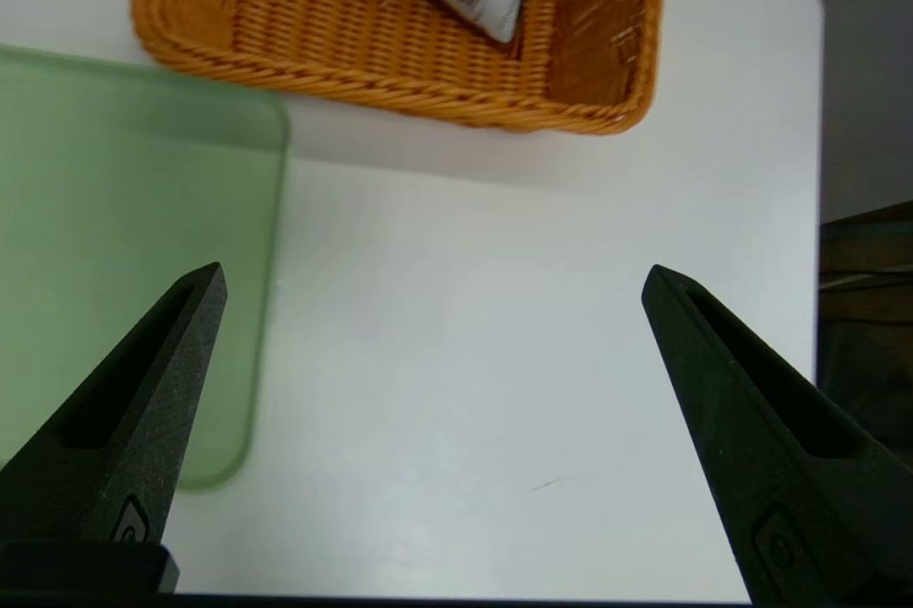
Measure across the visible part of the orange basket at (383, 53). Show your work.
Actual size ≈ 27.1 cm
Edge pixels: (168, 67), (655, 67)
Size in the image = 655 − 168 = 487 px
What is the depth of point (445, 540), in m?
0.36
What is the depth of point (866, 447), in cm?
7.3
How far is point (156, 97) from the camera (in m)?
0.37
